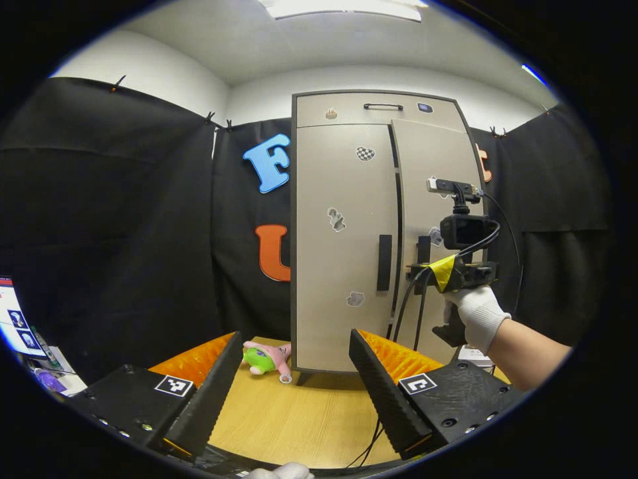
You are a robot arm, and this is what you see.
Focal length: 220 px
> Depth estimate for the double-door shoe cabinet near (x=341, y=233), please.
52.2 cm.
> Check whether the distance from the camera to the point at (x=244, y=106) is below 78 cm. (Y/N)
N.
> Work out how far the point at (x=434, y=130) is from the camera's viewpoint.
46.7 cm.
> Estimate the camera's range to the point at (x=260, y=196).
102.3 cm.
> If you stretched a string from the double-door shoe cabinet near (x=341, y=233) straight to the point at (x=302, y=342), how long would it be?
37.3 cm.
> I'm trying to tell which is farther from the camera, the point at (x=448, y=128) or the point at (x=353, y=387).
The point at (x=353, y=387).
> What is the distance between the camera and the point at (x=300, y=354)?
55.5 cm.
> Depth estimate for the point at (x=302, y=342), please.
55.1 cm.
